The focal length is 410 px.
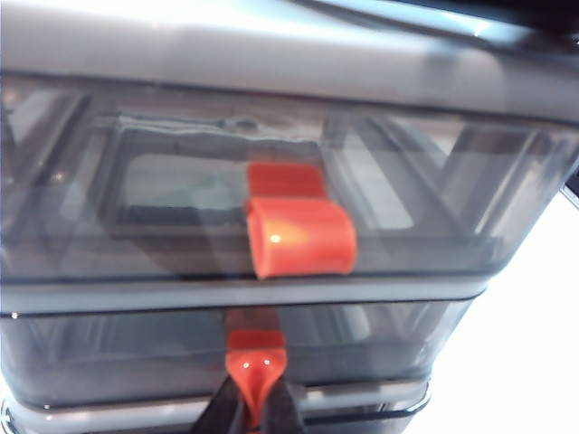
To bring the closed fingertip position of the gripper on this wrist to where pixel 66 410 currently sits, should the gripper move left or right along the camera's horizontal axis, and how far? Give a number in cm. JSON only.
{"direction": "left", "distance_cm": 4.5}

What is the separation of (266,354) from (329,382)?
29mm

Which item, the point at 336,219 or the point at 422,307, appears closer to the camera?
the point at 336,219

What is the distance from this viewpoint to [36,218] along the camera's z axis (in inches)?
2.62

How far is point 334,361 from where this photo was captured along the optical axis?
4.23 inches

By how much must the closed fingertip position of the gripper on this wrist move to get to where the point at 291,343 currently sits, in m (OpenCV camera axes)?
(0.008, -0.008, 0.004)

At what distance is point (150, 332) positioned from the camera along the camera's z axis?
0.284 feet

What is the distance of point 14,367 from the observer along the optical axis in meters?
0.086

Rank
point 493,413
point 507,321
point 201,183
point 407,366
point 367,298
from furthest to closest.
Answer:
point 507,321 > point 493,413 > point 407,366 > point 367,298 > point 201,183

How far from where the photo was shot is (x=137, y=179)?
66mm

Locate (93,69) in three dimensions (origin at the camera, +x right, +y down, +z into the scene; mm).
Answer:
(-28, -20, 56)

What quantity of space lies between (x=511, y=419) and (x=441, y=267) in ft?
0.476

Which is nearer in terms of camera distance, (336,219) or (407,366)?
(336,219)

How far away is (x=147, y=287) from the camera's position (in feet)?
0.258

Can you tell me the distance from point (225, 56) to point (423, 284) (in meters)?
0.066

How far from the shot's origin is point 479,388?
20.3cm

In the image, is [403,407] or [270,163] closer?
[270,163]

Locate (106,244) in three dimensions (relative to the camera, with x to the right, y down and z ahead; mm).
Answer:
(-33, 5, 72)

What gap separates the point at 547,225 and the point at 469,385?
0.648 ft

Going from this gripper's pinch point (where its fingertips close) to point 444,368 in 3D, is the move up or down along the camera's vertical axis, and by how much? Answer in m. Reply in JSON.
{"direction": "down", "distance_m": 0.038}

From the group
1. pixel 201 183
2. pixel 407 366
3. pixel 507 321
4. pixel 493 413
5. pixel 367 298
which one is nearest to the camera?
pixel 201 183

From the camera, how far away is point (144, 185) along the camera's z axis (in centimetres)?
6.7

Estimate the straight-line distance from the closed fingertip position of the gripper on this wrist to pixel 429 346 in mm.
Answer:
49

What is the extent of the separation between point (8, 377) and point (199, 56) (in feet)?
0.262

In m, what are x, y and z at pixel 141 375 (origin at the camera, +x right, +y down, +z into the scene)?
(-0.036, 0.036, 0.094)

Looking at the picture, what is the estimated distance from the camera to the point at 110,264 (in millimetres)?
74
